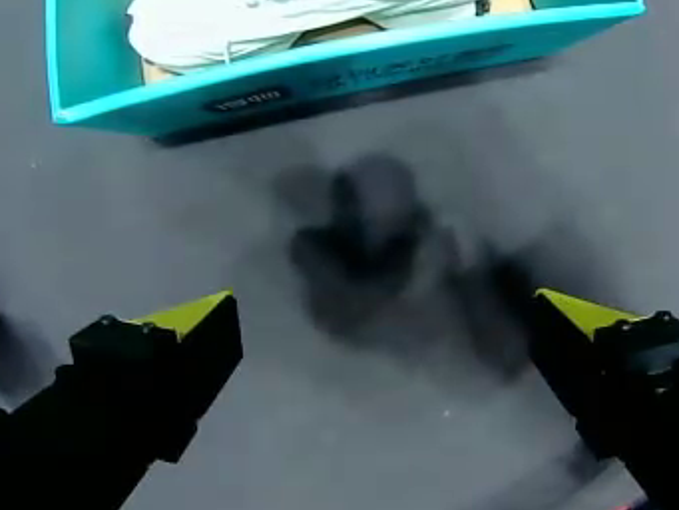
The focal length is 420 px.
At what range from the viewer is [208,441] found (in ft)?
1.279

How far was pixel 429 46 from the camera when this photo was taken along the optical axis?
0.205 m

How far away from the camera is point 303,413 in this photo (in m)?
0.381

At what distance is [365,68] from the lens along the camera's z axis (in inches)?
9.26

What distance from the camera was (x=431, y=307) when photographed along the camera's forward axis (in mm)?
360

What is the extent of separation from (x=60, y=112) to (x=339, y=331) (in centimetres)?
27.0

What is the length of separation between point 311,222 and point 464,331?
0.166 meters

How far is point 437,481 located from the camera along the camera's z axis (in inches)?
15.85

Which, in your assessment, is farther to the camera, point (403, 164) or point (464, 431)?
point (464, 431)

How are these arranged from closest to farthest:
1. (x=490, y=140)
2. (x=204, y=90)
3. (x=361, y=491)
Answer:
(x=204, y=90) → (x=490, y=140) → (x=361, y=491)

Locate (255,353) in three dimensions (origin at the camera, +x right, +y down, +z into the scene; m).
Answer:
(-0.075, 0.090, 0.368)

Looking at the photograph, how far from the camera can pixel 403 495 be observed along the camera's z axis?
0.406 m

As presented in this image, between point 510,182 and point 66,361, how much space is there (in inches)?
18.77

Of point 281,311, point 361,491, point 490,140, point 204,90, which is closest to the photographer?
point 204,90

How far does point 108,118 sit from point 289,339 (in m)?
0.232

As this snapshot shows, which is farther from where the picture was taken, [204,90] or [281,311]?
[281,311]

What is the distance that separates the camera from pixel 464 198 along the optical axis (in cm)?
34.0

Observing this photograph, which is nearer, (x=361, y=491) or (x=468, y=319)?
(x=468, y=319)

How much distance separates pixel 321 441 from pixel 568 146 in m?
0.362

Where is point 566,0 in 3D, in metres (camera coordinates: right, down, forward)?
(0.175, -0.188, 0.247)

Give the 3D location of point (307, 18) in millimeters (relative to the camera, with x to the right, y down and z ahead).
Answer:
(-22, -142, 229)

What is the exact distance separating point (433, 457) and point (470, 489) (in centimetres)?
7.5

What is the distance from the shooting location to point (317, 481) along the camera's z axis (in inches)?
15.74
